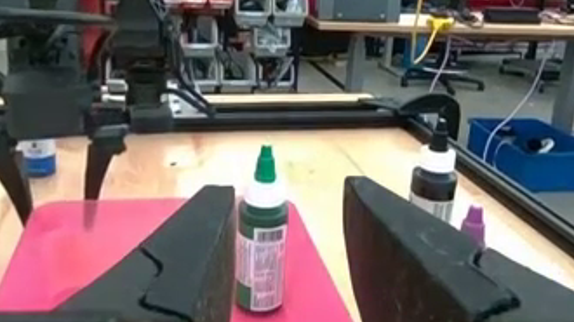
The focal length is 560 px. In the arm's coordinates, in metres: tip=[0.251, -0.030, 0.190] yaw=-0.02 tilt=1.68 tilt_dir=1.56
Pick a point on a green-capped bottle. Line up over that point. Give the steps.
Green-capped bottle: pixel (263, 237)
Where the gripper would land: below the picture
Gap right in the picture ≈ 0.010 m
Gap up in the picture ≈ 0.239 m
Picture right, in the arm's axes = (cos(yaw), sin(yaw)) = (cos(-0.02), sin(-0.02)) = (1.000, -0.020)
Picture up, in the arm's axes = (-sin(yaw), cos(yaw)) = (0.020, 1.000)
Move = gap right × picture right + gap up × picture up = 0.010 × (1.000, -0.020) + 0.239 × (0.020, 1.000) = (0.015, 0.239) m
New position = tip + move = (0.251, -0.030) + (0.015, 0.239) = (0.266, 0.209) m
Length of the move = √(0.015² + 0.239²) = 0.239 m
Lined up before moving (within 0.02 m)? 0.239 ≥ 0.02, so no
